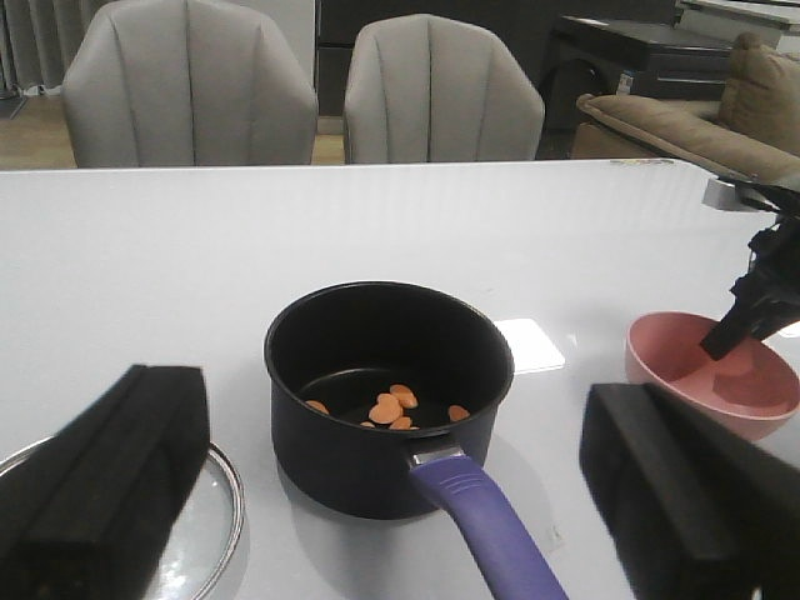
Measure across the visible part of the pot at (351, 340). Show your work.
True size ≈ 13.7 cm
Edges: (289, 477), (491, 432)
Size in the image = √((491 − 289)² + (477 − 432)²) = 207 px
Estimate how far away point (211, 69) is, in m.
1.279
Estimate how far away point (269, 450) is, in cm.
44.4
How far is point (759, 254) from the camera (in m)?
0.486
